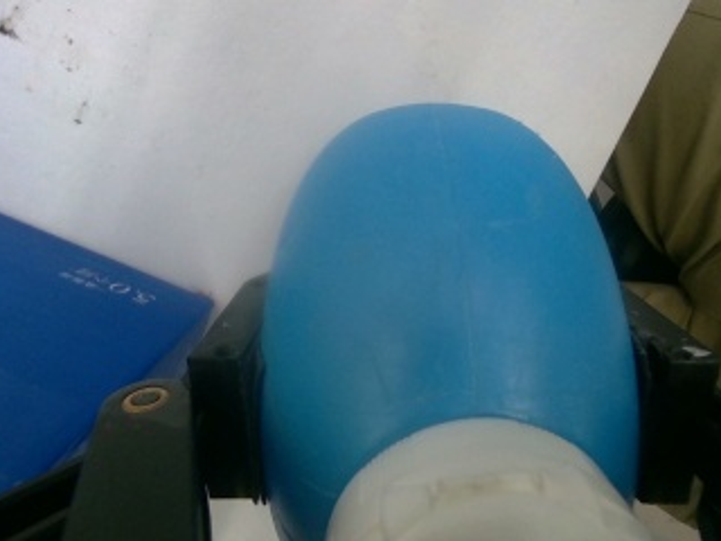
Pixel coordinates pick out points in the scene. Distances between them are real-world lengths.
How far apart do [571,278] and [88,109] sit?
0.704 ft

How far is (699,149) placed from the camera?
13.57 inches

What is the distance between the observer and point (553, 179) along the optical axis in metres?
0.083

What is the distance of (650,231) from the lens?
1.395ft

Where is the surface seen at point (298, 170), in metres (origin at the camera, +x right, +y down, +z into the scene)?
(-0.027, -0.045, 0.220)

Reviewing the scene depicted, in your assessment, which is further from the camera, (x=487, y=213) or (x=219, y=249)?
(x=219, y=249)

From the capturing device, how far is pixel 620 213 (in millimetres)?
474

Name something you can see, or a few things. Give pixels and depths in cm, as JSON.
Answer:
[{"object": "blue bottle", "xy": [444, 282], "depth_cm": 7.1}]

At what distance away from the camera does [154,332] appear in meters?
0.184

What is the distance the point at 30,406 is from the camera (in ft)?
0.413

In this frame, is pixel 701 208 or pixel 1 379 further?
pixel 701 208

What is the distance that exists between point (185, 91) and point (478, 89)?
0.415ft

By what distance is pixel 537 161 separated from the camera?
0.085m

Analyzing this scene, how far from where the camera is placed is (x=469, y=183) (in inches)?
3.07

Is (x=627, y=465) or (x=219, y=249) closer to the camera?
(x=627, y=465)

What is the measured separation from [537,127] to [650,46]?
0.060 meters

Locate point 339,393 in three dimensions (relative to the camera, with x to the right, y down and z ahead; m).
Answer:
(-0.003, 0.017, 0.069)

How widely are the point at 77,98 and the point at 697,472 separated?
0.244m
